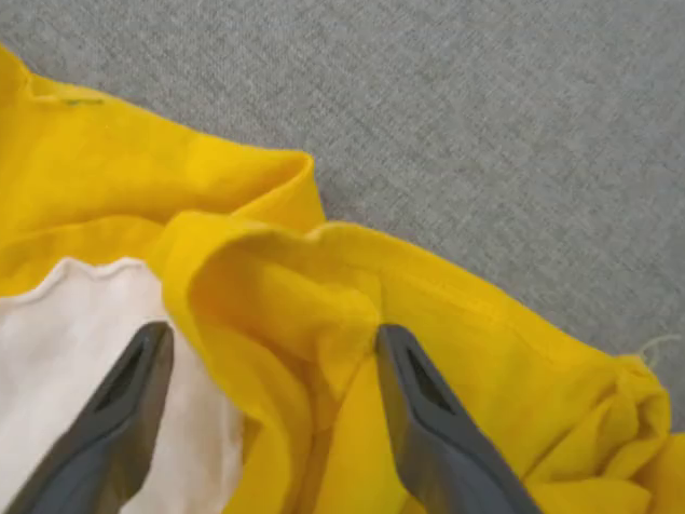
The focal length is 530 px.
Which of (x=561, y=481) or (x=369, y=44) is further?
(x=369, y=44)

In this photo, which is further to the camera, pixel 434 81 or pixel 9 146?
pixel 434 81

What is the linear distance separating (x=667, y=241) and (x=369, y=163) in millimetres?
88

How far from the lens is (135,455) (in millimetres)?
79

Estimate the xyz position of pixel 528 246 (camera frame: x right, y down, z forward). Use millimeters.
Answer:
(48, -3, 148)

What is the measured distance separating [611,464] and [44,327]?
131 millimetres

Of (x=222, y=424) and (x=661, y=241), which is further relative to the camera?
(x=661, y=241)

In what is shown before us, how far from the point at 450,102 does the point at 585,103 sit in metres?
0.04

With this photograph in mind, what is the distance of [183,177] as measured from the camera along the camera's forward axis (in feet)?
0.39

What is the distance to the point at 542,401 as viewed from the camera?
0.415 feet

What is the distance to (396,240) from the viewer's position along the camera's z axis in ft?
0.42

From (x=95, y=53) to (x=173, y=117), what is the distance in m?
0.03

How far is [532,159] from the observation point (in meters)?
0.16

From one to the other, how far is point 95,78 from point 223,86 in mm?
33

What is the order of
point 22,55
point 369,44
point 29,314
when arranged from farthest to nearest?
point 369,44
point 22,55
point 29,314

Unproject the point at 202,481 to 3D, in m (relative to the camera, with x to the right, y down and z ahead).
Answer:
(-0.029, 0.046, 0.106)

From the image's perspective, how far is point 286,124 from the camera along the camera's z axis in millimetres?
140

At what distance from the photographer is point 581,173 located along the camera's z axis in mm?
160

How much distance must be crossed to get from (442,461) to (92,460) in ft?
0.16

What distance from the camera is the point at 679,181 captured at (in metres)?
0.17

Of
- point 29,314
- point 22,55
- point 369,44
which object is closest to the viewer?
point 29,314

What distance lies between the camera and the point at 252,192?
0.12 meters

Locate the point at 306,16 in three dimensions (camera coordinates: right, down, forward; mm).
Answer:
(-10, -67, 150)
